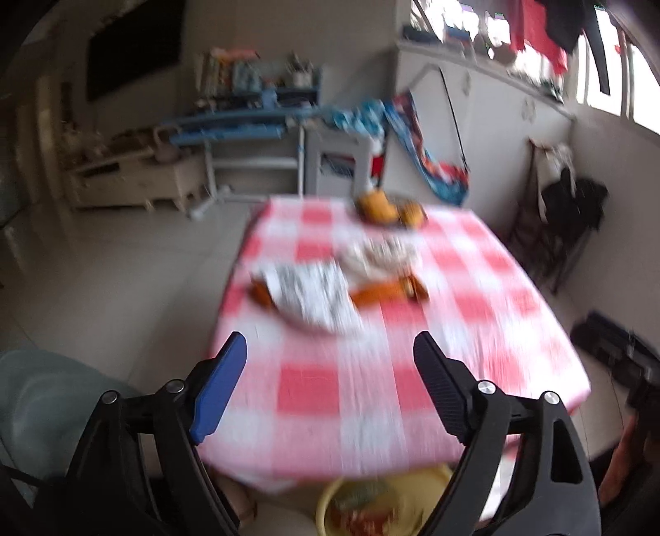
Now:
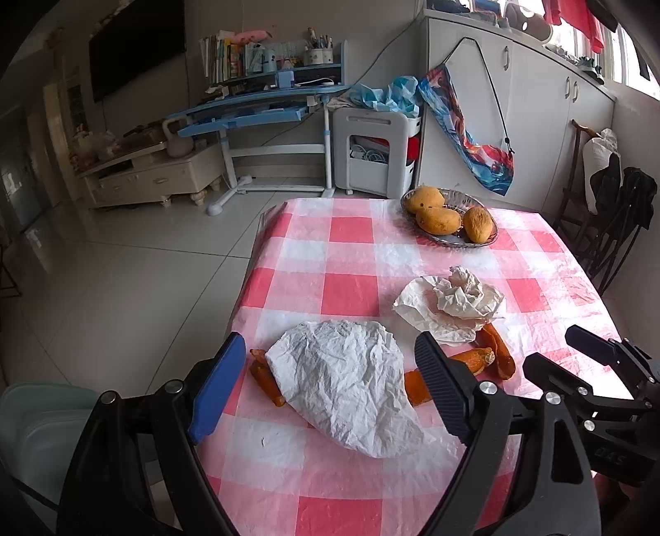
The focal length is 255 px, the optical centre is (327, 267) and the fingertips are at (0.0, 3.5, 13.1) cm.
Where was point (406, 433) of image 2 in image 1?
[349, 319]
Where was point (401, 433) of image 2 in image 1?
[345, 318]
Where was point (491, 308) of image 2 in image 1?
[410, 262]
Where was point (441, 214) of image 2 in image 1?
[381, 207]
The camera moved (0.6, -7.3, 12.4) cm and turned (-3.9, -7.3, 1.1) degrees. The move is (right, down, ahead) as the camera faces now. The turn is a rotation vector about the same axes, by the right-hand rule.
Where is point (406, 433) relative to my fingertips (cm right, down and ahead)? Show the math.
In image 1: (349, 319)
Lens distortion: too large to triangulate
Estimated depth ≈ 13.3 cm
Right of the camera ≈ 5.1 cm
Down from the camera ≈ 10.7 cm
Offset = (right, down, depth) - fingertips = (5.1, 10.7, 13.3) - (0.0, 3.5, 13.1) = (5.1, 7.2, 0.2) cm
Between the fingers? no
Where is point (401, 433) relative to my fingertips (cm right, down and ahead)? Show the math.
In image 1: (345, 318)
Lens distortion: too large to triangulate
Estimated depth ≈ 13.4 cm
Right of the camera ≈ 4.7 cm
Down from the camera ≈ 10.7 cm
Offset = (right, down, depth) - fingertips = (4.7, 10.7, 13.4) - (0.0, 3.5, 13.1) = (4.7, 7.2, 0.3) cm
Between the fingers? no
